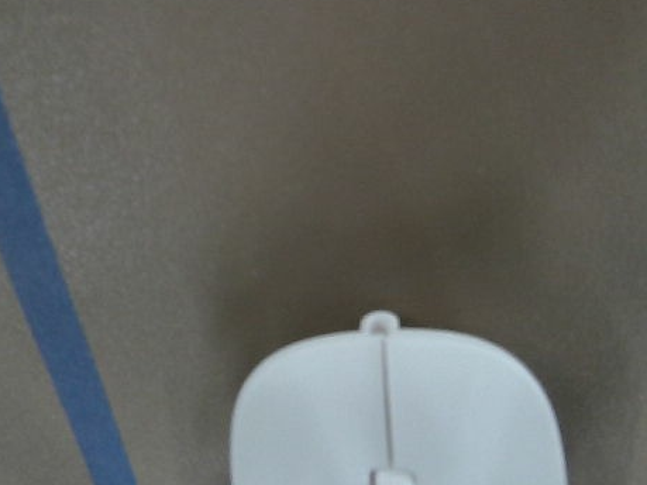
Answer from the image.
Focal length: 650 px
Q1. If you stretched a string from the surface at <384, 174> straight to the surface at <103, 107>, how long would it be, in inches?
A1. The surface at <103, 107> lies at a distance from the surface at <384, 174> of about 1.7 in.

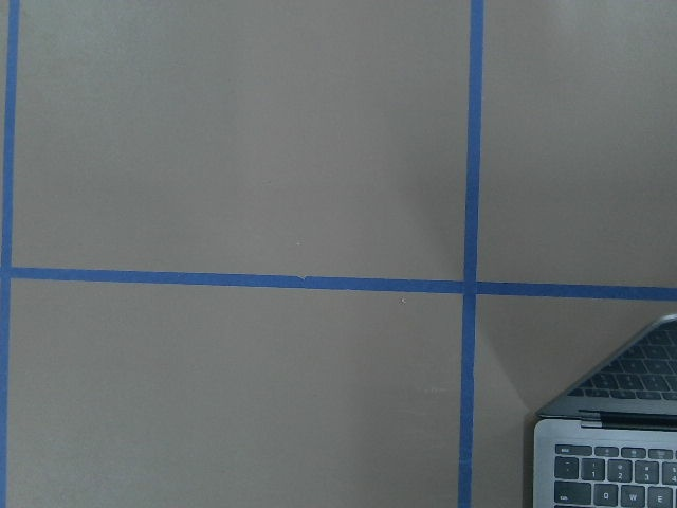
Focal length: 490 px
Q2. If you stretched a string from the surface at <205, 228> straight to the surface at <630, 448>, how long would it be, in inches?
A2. The surface at <630, 448> lies at a distance from the surface at <205, 228> of about 14.7 in.

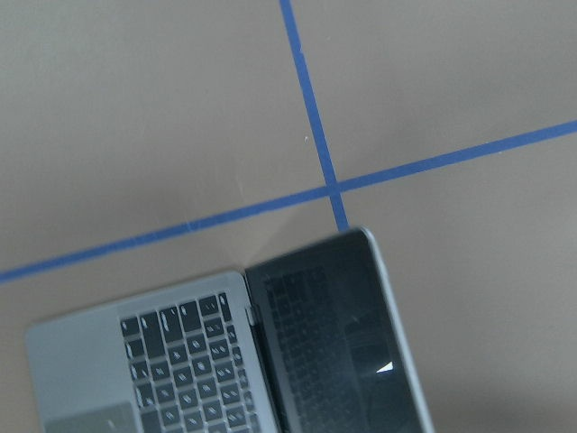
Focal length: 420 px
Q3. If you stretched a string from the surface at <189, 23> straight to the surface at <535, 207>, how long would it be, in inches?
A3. The surface at <535, 207> lies at a distance from the surface at <189, 23> of about 14.2 in.

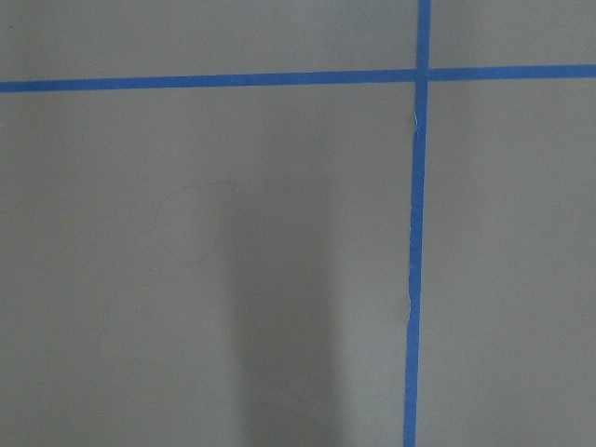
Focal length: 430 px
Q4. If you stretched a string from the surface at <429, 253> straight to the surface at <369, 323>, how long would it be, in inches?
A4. The surface at <369, 323> lies at a distance from the surface at <429, 253> of about 3.1 in.

